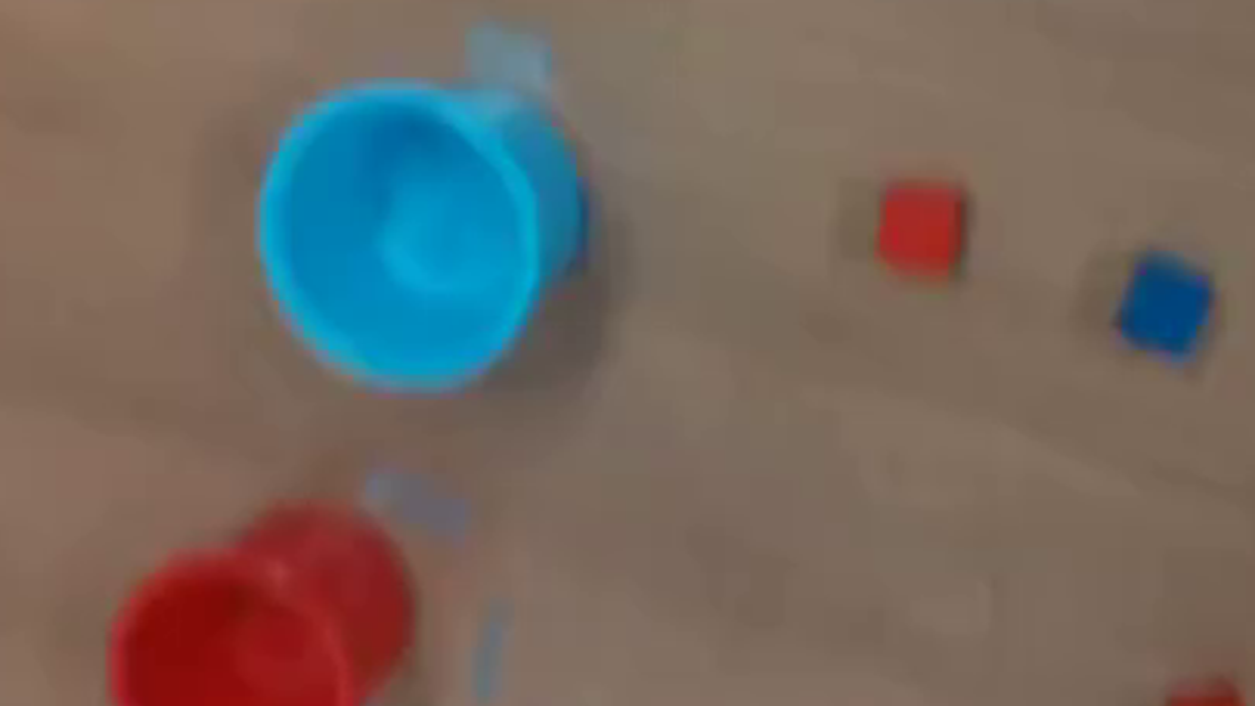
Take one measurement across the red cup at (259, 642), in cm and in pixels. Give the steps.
Actual size ≈ 9.2 cm
Opposite edges: (152, 577), (361, 705)
Size in the image = √((361 - 152)² + (705 - 577)²) = 245 px
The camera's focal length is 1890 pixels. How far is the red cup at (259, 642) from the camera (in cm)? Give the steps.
Distance from the camera = focal length · actual size / size in the image = 1890 · 9.2 / 245 = 71.0 cm
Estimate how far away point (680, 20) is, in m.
0.674
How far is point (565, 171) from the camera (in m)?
0.676
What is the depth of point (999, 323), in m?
0.674
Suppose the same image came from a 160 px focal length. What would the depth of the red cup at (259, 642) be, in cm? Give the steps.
Distance from the camera = focal length · actual size / size in the image = 160 · 9.2 / 245 = 6.0 cm
